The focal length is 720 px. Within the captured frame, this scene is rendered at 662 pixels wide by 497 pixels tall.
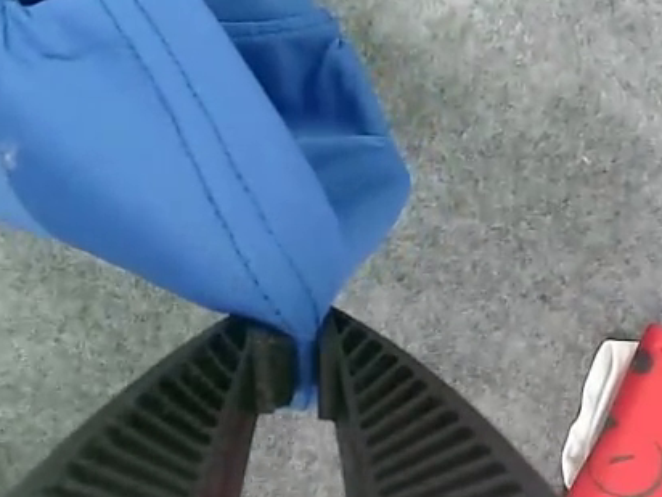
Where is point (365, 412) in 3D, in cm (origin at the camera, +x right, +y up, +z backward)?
(0.5, -2.3, -10.6)

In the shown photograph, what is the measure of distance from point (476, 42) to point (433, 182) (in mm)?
48

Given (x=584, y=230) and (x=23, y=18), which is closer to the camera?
(x=23, y=18)

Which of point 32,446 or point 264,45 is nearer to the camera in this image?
point 264,45

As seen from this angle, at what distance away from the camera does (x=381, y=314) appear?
250mm

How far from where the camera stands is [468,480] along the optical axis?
0.09m

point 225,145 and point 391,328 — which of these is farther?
point 391,328

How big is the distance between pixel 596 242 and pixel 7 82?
204 millimetres

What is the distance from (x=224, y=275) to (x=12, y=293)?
11.9 centimetres

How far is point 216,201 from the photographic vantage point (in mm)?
129

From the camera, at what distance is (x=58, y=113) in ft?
0.42

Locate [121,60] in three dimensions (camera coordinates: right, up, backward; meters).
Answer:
(-0.037, 0.033, -0.126)

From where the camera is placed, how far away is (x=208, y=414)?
104 millimetres

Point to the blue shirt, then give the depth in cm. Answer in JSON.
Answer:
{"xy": [108, 119], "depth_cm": 12.7}

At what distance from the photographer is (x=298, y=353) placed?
13.3cm

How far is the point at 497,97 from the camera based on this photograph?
0.24 m

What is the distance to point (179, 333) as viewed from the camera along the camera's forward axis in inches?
9.28

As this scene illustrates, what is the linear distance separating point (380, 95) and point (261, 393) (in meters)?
0.13
